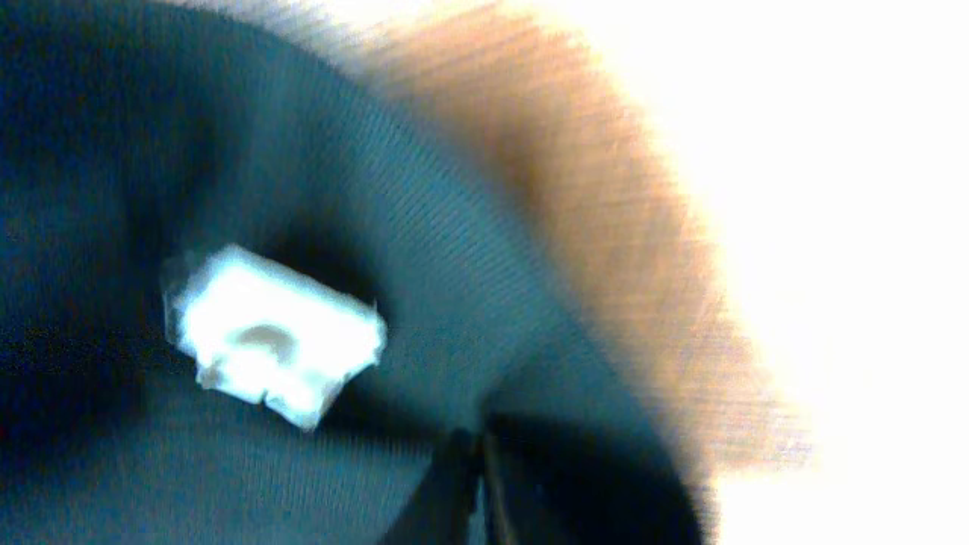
<question>lateral delta fingertips to the dark fabric at x=379, y=229
(in cm) No need to be exact. Answer in a sentence.</question>
<answer>My estimate is 2 centimetres left.</answer>
<question>Find the offset of the white tag at x=271, y=339 from the fingertip point, expressed in the gripper frame. (in cm) No need to be exact. Answer in a sentence.</question>
<answer>5 centimetres left, 1 centimetre up and 3 centimetres forward to get there.</answer>
<question>How far is the dark fabric at x=379, y=229 beyond where the jaws currently end, along the gripper axis (cm)? No need to be exact. Tell me briefly.</question>
<answer>Estimated 3 centimetres.</answer>
<question>Camera frame question: should the TCP go up or down to point at the dark fabric at x=379, y=229? Answer in a sentence.</question>
<answer>Move the hand up.</answer>
